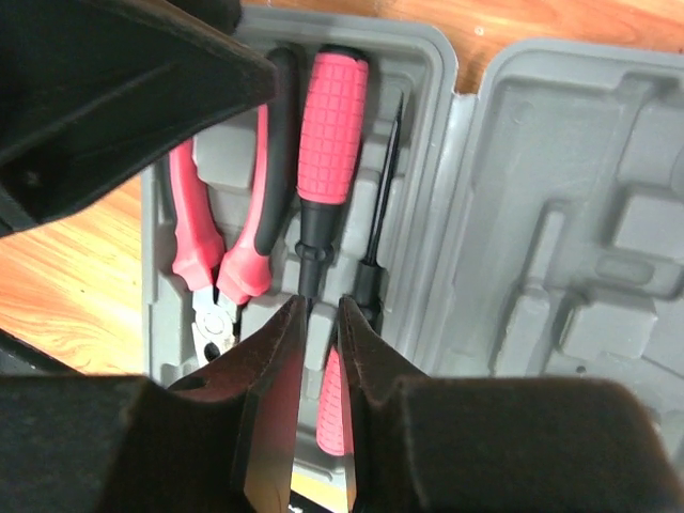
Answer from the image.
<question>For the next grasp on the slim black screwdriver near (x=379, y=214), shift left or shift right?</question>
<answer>right</answer>
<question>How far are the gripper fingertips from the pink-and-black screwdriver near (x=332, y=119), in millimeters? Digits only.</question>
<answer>68</answer>
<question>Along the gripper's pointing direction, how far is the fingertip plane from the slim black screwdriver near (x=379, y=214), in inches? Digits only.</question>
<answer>1.4</answer>
